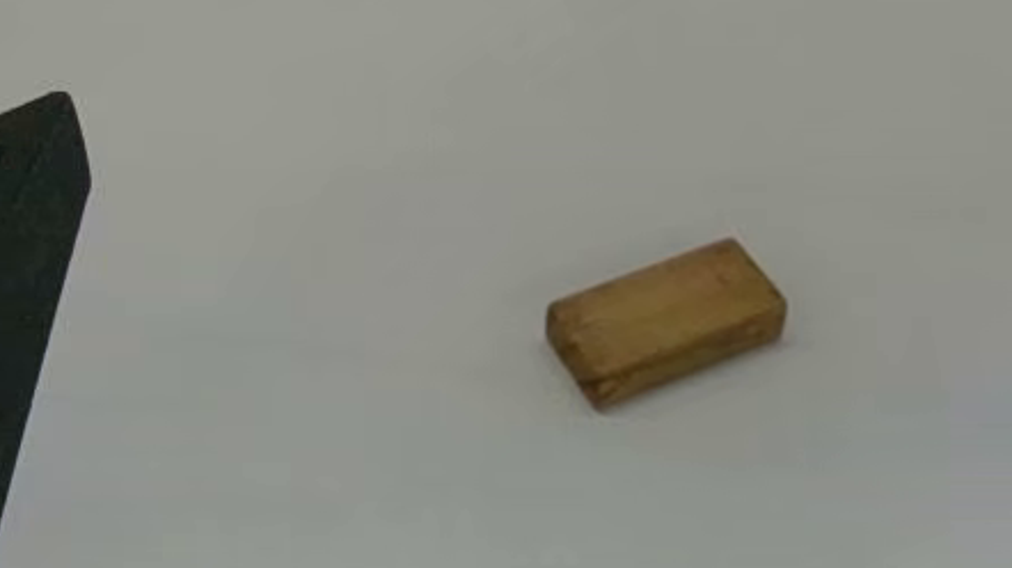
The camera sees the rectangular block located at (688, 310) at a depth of 16 in.
